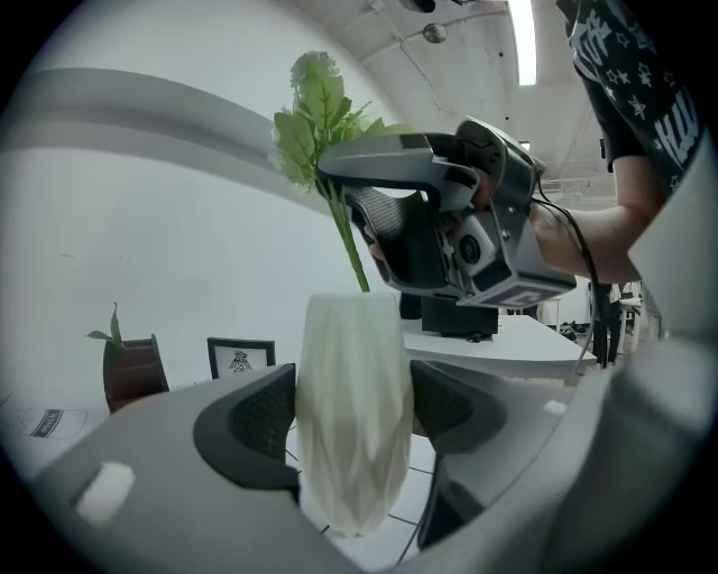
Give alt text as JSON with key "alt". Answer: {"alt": "A hand-held gripper lowers a leafy artificial-looking stem toward a white vase held between two gripper jaws."}
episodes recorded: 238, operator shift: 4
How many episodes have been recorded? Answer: 238 episodes
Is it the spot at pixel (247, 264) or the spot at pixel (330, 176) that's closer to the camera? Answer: the spot at pixel (330, 176)
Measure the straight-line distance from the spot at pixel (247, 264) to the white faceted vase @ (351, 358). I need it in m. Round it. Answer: 0.54 meters
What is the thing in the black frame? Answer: a small framed picture
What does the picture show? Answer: A person uses a hand-held gripper to hold a green flower stem over a white vase, which is held between another gripper's jaws.
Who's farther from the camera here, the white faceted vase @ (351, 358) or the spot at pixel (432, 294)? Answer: the spot at pixel (432, 294)
